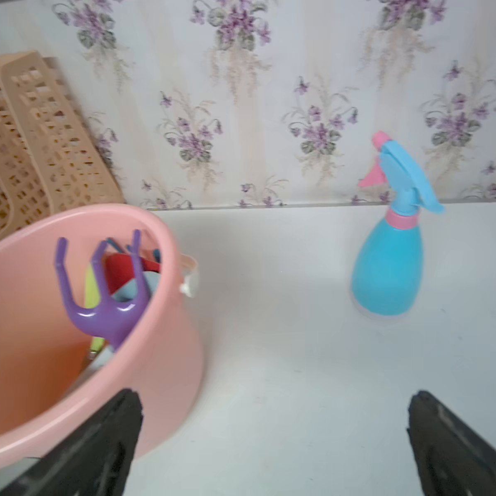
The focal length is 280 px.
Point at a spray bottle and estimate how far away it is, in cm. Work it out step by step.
Position in the image: (386, 266)
Opposite edges: (367, 310), (412, 158)
Apparent span = √((412 - 367)² + (310 - 158)²) = 159 px
True span ≈ 18.2 cm
Distance = focal length × true span / apparent span = 280 × 18.2 / 159 = 32.1 cm
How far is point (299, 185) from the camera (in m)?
0.55
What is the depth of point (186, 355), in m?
0.29
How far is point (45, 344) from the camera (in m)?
0.31
